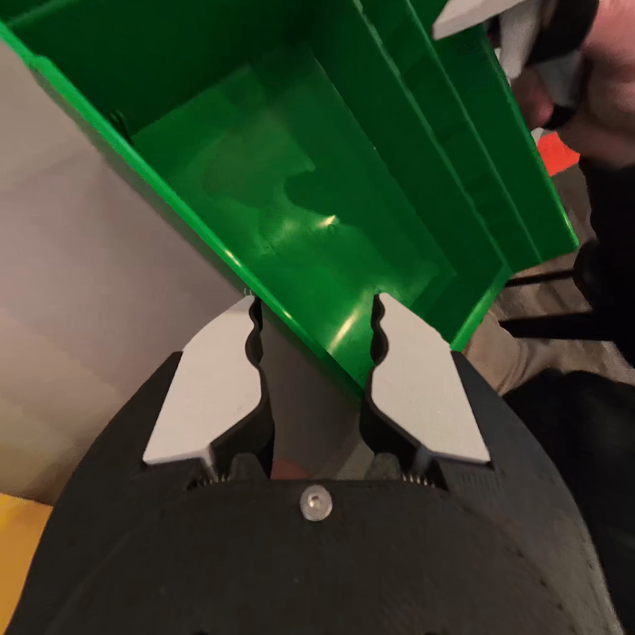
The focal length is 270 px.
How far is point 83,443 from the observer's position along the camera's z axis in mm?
163

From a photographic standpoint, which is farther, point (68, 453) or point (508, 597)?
point (68, 453)

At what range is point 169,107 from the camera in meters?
0.176

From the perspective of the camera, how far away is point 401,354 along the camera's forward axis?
8.9cm

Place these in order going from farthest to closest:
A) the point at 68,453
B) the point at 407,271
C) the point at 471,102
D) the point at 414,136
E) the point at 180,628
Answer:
the point at 407,271
the point at 414,136
the point at 471,102
the point at 68,453
the point at 180,628

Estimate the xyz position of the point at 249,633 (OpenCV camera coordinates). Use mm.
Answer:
(-9, 43, 36)

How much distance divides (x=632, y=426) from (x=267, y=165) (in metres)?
0.405

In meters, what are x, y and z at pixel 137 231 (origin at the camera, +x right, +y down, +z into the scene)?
(-0.118, -0.056, 0.174)

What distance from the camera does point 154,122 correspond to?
17.6 centimetres

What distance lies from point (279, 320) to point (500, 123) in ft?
0.680

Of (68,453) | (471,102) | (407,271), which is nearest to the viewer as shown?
(68,453)

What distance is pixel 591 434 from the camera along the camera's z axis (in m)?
0.257

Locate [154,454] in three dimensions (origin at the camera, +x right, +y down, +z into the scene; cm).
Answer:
(-3.7, 3.1, 6.0)

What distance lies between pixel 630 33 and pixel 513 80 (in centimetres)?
6.1

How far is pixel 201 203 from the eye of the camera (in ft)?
0.617

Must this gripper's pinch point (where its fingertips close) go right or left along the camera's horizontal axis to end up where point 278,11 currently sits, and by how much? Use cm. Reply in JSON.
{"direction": "left", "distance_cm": 2.7}

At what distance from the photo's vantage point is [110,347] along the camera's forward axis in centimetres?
16.9

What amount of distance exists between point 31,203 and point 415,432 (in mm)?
227

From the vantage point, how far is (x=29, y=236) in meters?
0.152

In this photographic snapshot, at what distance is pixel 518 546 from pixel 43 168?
0.839 ft

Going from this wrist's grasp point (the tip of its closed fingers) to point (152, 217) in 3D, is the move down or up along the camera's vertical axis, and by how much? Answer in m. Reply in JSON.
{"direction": "up", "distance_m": 0.057}

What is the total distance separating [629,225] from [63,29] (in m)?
0.404

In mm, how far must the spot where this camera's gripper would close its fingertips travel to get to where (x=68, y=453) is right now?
177

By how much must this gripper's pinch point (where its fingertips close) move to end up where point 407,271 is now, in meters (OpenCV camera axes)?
(0.090, -0.036, 0.124)

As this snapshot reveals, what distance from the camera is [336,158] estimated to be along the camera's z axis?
0.233 metres

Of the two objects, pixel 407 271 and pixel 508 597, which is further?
pixel 407 271

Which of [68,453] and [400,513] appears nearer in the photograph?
[400,513]
